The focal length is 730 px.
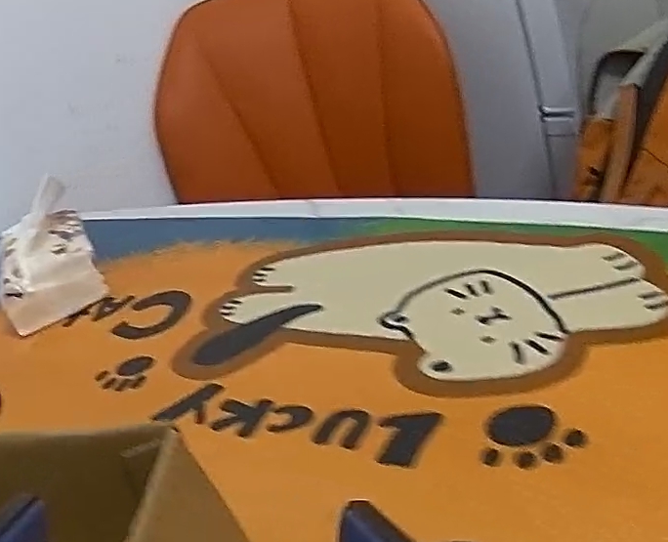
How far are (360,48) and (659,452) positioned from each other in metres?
0.869

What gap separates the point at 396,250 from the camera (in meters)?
0.546

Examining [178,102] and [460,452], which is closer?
[460,452]

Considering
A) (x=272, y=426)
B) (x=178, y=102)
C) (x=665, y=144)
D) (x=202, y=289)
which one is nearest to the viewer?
(x=272, y=426)

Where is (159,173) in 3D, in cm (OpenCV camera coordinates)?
(-27.0, -15.6, 112.2)

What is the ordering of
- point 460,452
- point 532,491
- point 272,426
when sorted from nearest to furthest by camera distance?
point 532,491 < point 460,452 < point 272,426

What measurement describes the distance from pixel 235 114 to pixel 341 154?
0.578 feet

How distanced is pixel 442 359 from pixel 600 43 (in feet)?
2.013

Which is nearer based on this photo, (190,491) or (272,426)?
(190,491)

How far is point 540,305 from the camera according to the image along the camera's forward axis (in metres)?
0.440

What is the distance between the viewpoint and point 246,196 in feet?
3.754

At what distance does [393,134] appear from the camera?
3.585 ft

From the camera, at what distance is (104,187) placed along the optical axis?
1.035 meters

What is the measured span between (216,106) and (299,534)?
88.6 centimetres

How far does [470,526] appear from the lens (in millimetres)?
310

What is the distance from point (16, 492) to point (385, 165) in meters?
0.896

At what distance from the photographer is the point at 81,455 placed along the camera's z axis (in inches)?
10.77

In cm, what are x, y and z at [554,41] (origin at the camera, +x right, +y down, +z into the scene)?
(34.6, -34.9, 104.7)

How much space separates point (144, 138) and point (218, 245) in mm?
523

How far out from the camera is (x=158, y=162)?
112.1 cm

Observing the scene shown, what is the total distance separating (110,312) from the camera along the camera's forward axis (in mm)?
581

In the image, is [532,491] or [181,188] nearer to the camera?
[532,491]

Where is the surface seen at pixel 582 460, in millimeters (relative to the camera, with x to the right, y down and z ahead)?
(121, 86, 327)
